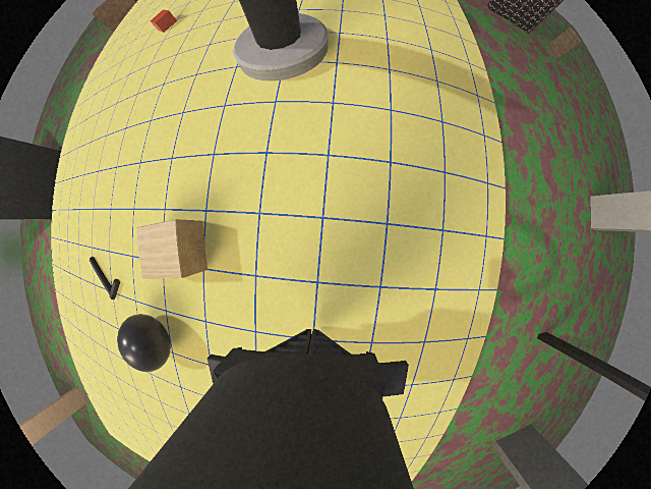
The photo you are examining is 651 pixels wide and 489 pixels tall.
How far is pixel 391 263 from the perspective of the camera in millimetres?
166

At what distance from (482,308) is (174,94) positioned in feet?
1.25

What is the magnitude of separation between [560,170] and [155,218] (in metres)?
1.86

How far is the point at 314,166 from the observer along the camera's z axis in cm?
16.2

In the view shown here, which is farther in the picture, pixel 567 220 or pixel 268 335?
pixel 567 220

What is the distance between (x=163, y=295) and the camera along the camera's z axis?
17.1cm

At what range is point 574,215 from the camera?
80.5 cm

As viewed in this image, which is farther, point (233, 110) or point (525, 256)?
point (525, 256)

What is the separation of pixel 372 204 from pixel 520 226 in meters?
1.17

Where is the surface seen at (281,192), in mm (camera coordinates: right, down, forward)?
(-34, -40, 164)

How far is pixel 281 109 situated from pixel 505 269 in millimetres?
1168

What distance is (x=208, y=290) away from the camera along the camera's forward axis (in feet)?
0.56

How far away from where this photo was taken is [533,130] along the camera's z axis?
30.79 inches

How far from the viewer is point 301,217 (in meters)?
0.17

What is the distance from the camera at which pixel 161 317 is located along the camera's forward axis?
6.79 inches

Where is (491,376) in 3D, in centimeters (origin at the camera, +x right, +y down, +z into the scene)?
(97.4, 77.1, 87.5)

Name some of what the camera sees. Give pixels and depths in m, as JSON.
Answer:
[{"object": "block", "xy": [171, 249], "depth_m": 0.130}, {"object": "hex key", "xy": [105, 279], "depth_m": 0.167}, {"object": "ball", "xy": [143, 342], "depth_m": 0.128}]
